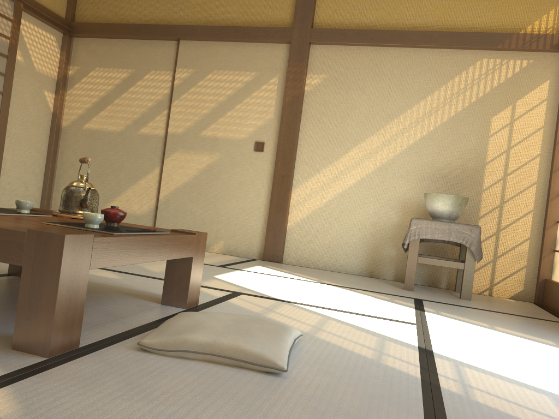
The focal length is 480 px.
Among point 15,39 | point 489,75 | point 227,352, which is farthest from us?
point 15,39

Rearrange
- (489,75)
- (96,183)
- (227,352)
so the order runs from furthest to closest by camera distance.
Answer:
(96,183)
(489,75)
(227,352)

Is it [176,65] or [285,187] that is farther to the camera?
[176,65]

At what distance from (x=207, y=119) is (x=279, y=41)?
110 centimetres

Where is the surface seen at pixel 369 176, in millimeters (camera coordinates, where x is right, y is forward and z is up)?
(874, 4681, 319)

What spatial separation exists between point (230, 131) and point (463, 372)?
12.5 ft

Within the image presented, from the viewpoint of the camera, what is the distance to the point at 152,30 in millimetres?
5279

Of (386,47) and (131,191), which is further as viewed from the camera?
(131,191)

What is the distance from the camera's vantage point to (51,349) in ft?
4.47

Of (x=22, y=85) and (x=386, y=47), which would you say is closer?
(x=386, y=47)

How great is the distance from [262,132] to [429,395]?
151 inches

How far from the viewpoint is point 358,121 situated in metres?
4.73

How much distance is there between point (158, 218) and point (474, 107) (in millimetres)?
3372

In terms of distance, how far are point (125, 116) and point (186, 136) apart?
809mm

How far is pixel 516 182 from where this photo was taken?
4346 millimetres

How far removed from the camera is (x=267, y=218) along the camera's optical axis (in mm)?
4932

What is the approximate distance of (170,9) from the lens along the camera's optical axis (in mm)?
5313

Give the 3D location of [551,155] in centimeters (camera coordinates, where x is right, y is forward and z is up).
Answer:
(240, 428, 48)

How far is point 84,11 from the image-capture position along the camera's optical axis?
18.4 feet

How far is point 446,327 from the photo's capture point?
2.56m

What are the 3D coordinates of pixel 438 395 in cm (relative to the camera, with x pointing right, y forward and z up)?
(48, 147, -56)

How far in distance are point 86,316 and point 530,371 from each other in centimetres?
173

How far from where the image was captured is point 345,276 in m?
4.32
